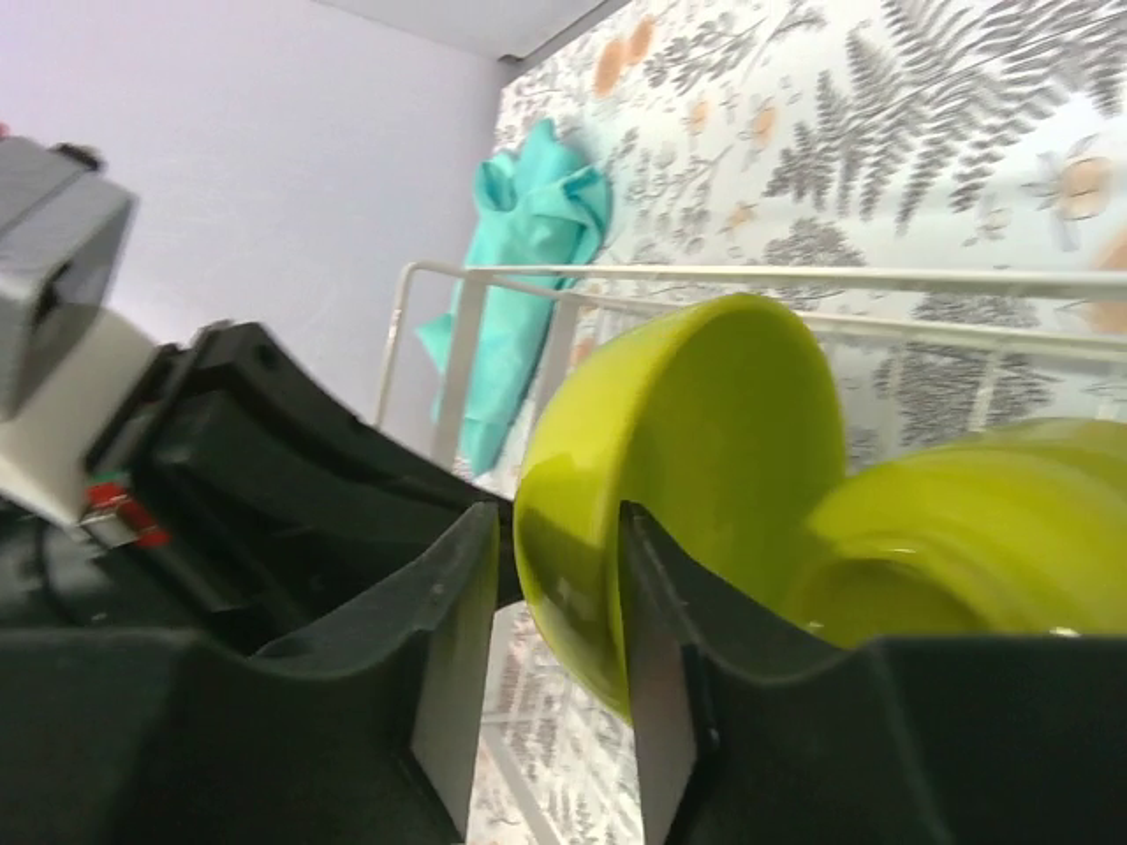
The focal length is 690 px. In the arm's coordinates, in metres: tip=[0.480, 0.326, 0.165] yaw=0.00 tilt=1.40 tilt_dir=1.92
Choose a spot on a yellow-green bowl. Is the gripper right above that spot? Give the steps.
Yellow-green bowl: pixel (701, 418)
Spot straight below the gripper: (979, 558)
Gap right in the image ≈ -0.017 m
Gap up in the image ≈ 0.036 m
Image right, in the arm's axes = (cos(yaw), sin(yaw)) = (cos(0.00), sin(0.00)) = (1.000, 0.000)
Image up, in the arm's axes = (-sin(yaw), cos(yaw)) = (0.000, 1.000)
Move = gap right * image right + gap up * image up = -0.017 * (1.000, 0.000) + 0.036 * (0.000, 1.000) = (-0.017, 0.036) m
New position = tip + move = (0.480, 0.326) + (-0.017, 0.036) = (0.463, 0.362) m
Distance to move = sqrt((-0.017)^2 + 0.036^2) = 0.040 m
Lined up (within 0.02 m)? 0.040 >= 0.02, so no
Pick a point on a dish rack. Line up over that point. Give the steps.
Dish rack: pixel (573, 791)
Spot straight below the gripper: (979, 558)
Gap right in the image ≈ -0.276 m
Gap up in the image ≈ -0.106 m
Image right, in the arm's axes = (cos(yaw), sin(yaw)) = (cos(0.00), sin(0.00)) = (1.000, 0.000)
Image up, in the arm's axes = (-sin(yaw), cos(yaw)) = (0.000, 1.000)
Move = gap right * image right + gap up * image up = -0.276 * (1.000, 0.000) + (-0.106) * (0.000, 1.000) = (-0.276, -0.106) m
New position = tip + move = (0.480, 0.326) + (-0.276, -0.106) = (0.204, 0.220) m
Distance to move = sqrt((-0.276)^2 + (-0.106)^2) = 0.296 m
Lined up before the move (within 0.02 m)? 0.296 >= 0.02, so no
